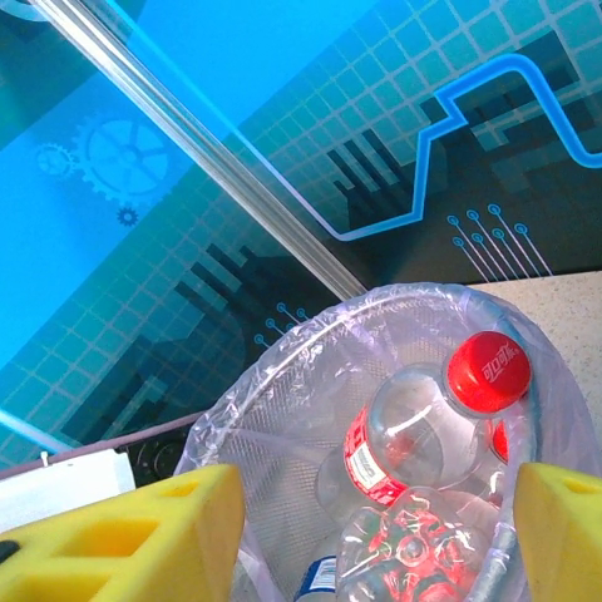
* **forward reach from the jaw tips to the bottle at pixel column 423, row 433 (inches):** 4.4
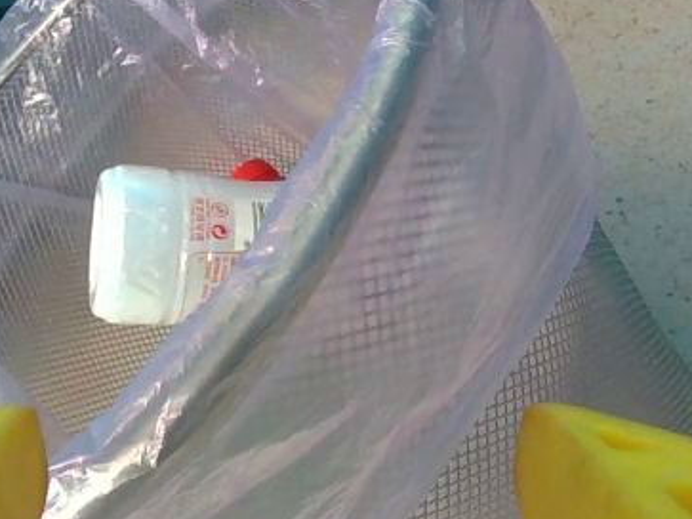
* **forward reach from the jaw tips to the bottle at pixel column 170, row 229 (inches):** 5.9
